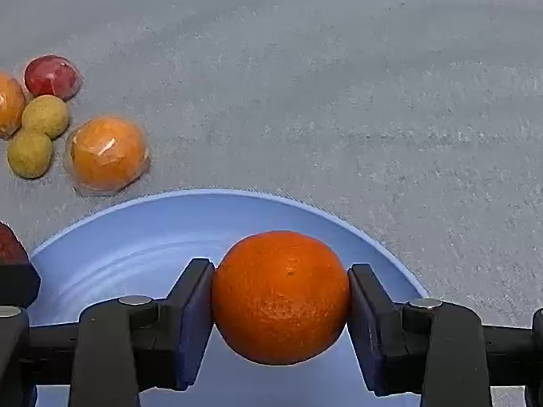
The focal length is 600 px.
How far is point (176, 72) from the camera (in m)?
0.366
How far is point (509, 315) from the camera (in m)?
0.237
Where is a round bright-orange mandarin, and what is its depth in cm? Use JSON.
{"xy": [281, 298], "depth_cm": 12.4}
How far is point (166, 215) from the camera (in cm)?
26.2
